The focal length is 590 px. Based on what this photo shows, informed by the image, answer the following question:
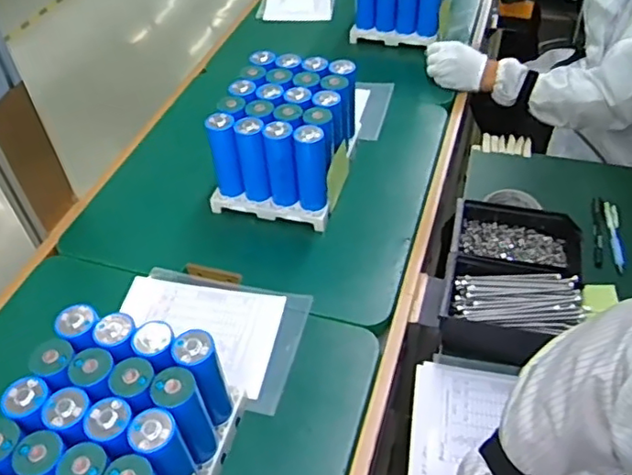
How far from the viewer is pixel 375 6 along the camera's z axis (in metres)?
1.203

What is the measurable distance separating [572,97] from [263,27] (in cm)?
68.3

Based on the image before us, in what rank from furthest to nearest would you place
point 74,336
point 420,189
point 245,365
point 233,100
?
point 420,189 → point 233,100 → point 245,365 → point 74,336

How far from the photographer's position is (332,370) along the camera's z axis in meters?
0.703

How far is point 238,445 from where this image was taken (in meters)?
0.644

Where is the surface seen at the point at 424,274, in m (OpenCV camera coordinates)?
(0.146, 0.050, 0.797)

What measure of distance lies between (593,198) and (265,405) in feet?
1.990

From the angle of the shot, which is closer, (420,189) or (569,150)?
(420,189)

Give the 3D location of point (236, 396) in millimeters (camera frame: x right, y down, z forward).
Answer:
(-88, 176, 657)

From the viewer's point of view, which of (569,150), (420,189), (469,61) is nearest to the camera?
(420,189)

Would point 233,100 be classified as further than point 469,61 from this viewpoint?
No

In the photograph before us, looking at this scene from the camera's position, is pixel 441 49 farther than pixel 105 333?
Yes

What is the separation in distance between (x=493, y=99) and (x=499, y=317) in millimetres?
539

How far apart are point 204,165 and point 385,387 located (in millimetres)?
486

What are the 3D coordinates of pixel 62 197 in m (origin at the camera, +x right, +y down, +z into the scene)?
(-0.383, -0.060, 0.895)

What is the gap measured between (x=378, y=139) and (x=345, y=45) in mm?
343

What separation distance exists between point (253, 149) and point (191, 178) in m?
0.176

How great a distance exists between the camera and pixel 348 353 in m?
0.715

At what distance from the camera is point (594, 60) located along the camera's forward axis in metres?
1.160

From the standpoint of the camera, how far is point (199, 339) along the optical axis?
0.558 meters

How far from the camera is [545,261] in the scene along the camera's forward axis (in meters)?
0.806

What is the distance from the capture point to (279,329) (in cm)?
74.4

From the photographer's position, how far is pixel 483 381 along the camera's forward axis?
0.725m
